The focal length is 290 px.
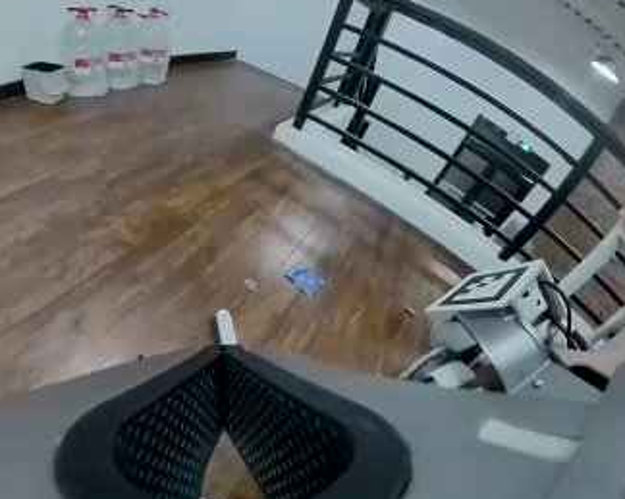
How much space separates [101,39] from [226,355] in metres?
1.957

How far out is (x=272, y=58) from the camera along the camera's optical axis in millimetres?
3290

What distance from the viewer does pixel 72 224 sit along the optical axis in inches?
29.31

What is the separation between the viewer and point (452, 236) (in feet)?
5.513

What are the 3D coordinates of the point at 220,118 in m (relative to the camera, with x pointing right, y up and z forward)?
(-0.535, 0.814, 1.625)

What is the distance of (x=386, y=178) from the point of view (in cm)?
170.5

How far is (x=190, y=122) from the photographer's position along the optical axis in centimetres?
145.7

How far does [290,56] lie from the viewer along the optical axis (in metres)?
3.611

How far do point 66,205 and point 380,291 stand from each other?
1.248 meters

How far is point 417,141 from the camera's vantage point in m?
1.503

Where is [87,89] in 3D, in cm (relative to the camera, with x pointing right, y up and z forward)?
(-126.0, 93.5, 119.2)

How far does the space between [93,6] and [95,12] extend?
0.153m

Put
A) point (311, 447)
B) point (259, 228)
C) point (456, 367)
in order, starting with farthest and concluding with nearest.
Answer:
point (259, 228), point (456, 367), point (311, 447)

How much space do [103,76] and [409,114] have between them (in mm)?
5258

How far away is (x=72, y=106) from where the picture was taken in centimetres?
110.6

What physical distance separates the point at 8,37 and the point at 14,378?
1.677 m

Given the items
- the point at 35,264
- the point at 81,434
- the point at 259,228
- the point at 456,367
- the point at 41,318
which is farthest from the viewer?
the point at 259,228

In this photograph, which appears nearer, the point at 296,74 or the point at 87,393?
the point at 87,393

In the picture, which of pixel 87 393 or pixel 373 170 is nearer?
pixel 87 393

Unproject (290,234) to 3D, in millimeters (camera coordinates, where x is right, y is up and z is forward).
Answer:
(-88, 62, 1206)

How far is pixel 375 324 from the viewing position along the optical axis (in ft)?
3.594

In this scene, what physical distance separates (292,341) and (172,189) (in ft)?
2.429

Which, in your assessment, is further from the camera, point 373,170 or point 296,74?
point 296,74
